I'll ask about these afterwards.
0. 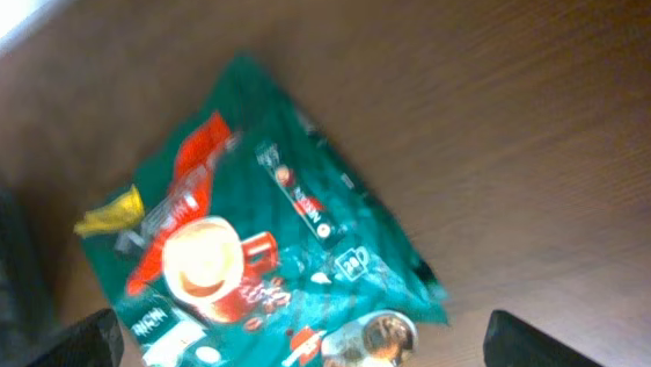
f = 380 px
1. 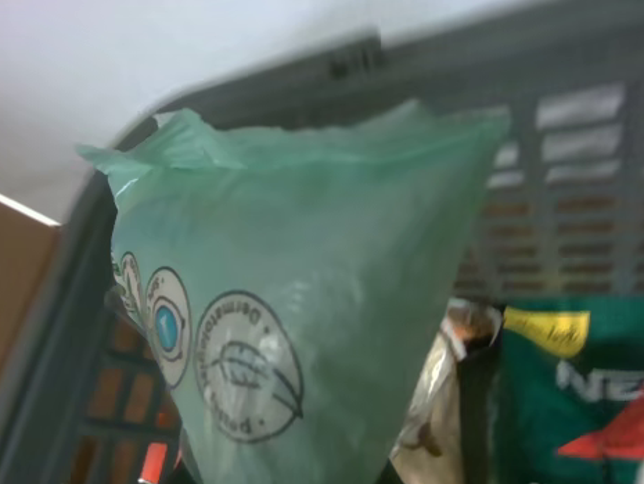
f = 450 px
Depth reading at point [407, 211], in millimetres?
68mm.
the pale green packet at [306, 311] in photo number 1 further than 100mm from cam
No.
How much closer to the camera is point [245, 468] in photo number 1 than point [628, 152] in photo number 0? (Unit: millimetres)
191mm.
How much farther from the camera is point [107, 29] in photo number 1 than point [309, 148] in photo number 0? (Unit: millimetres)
62mm.
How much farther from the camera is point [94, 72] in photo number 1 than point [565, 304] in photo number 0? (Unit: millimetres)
110mm.
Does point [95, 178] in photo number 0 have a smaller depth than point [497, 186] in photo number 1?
No.
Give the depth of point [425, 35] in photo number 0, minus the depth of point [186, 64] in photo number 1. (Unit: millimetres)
-54mm.
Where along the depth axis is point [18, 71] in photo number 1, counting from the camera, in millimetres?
381mm.
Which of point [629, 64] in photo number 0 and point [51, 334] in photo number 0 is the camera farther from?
Point [51, 334] in photo number 0.
